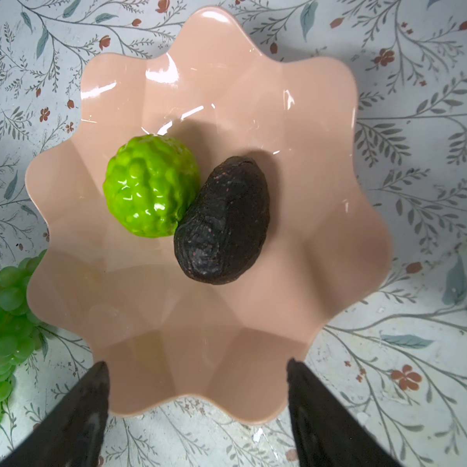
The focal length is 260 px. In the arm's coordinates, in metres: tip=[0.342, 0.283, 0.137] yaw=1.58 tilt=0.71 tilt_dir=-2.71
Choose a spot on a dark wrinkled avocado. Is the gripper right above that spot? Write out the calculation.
Dark wrinkled avocado: at (220, 234)
Spot straight below the gripper: (242, 327)
Error right in the picture ≈ -0.007 m
Error up in the picture ≈ 0.058 m
Picture right, in the arm's axes = (cos(yaw), sin(yaw)) = (cos(1.58), sin(1.58)) = (-0.009, 1.000)
Picture up, in the arm's axes = (-sin(yaw), cos(yaw)) = (-1.000, -0.009)
Move = error right × picture right + error up × picture up = -0.007 × (-0.009, 1.000) + 0.058 × (-1.000, -0.009) = (-0.058, -0.008) m
Goal = tip + move = (0.342, 0.283) + (-0.058, -0.008) = (0.284, 0.275) m
Length of the move = √((-0.058)² + (-0.008)²) = 0.059 m
Lined up (within 0.02 m)? 0.059 ≥ 0.02, so no
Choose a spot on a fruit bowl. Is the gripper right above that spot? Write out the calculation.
Fruit bowl: at (183, 336)
Spot straight below the gripper: (242, 327)
Error right in the picture ≈ -0.045 m
Error up in the picture ≈ -0.008 m
Picture right, in the arm's axes = (cos(yaw), sin(yaw)) = (cos(1.58), sin(1.58)) = (-0.009, 1.000)
Picture up, in the arm's axes = (-sin(yaw), cos(yaw)) = (-1.000, -0.009)
Move = error right × picture right + error up × picture up = -0.045 × (-0.009, 1.000) + (-0.008) × (-1.000, -0.009) = (0.008, -0.045) m
Goal = tip + move = (0.342, 0.283) + (0.008, -0.045) = (0.350, 0.238) m
Length of the move = √(0.008² + (-0.045)²) = 0.046 m
Lined up (within 0.02 m)? 0.046 ≥ 0.02, so no
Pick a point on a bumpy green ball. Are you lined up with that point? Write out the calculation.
Bumpy green ball: at (152, 179)
Spot straight below the gripper: (242, 327)
Error right in the picture ≈ -0.050 m
Error up in the picture ≈ 0.092 m
Picture right, in the arm's axes = (cos(yaw), sin(yaw)) = (cos(1.58), sin(1.58)) = (-0.009, 1.000)
Picture up, in the arm's axes = (-sin(yaw), cos(yaw)) = (-1.000, -0.009)
Move = error right × picture right + error up × picture up = -0.050 × (-0.009, 1.000) + 0.092 × (-1.000, -0.009) = (-0.092, -0.051) m
Goal = tip + move = (0.342, 0.283) + (-0.092, -0.051) = (0.250, 0.232) m
Length of the move = √((-0.092)² + (-0.051)²) = 0.105 m
Lined up (within 0.02 m)? 0.105 ≥ 0.02, so no
